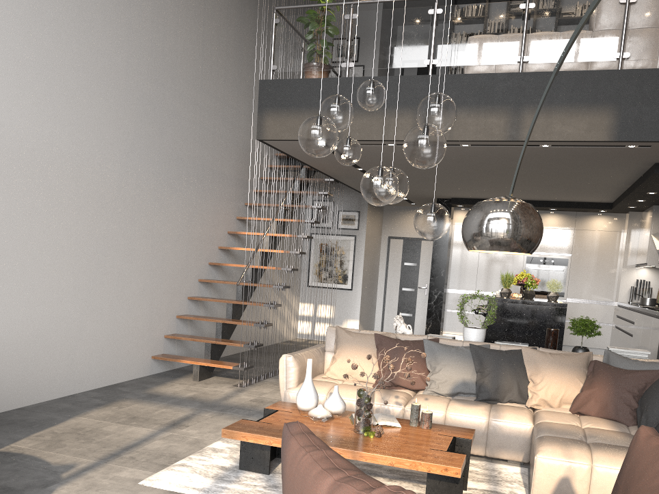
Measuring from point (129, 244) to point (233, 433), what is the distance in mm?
3461

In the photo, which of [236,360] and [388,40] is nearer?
[388,40]

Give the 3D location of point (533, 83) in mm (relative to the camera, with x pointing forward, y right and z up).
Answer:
(5657, 1837, 1447)

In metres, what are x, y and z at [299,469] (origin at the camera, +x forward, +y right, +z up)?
(1.62, -0.09, -0.63)

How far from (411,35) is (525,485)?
169 inches

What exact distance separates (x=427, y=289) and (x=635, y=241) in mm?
3748

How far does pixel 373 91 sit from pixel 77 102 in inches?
134

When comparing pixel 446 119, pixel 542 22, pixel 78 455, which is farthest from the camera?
pixel 542 22

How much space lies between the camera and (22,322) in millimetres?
5053

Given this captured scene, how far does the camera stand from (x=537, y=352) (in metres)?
4.88

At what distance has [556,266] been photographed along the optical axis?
390 inches

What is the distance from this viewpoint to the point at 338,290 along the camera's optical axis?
11.0m

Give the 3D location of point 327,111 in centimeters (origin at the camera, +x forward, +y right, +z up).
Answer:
(380, -1, 81)

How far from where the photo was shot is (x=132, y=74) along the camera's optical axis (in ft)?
21.1

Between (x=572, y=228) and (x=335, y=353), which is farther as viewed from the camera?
(x=572, y=228)

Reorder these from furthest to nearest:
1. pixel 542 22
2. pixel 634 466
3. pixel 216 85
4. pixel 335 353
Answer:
pixel 216 85
pixel 542 22
pixel 335 353
pixel 634 466

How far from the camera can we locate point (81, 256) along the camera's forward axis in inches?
225

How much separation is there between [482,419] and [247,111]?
600cm

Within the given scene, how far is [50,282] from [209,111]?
3376mm

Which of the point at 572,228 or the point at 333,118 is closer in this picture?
the point at 333,118

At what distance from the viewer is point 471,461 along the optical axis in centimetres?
428

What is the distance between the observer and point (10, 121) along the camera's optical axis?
16.4 feet

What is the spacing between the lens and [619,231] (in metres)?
9.66
